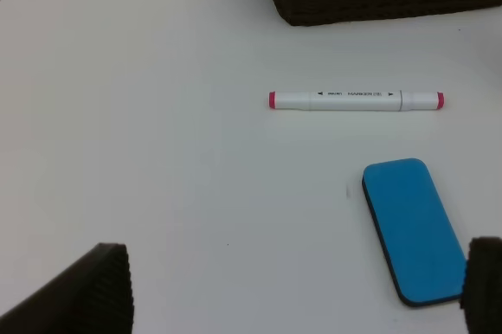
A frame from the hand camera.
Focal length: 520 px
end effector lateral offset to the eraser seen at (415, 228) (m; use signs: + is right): 0.092
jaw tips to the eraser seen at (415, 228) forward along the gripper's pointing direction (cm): 21.1
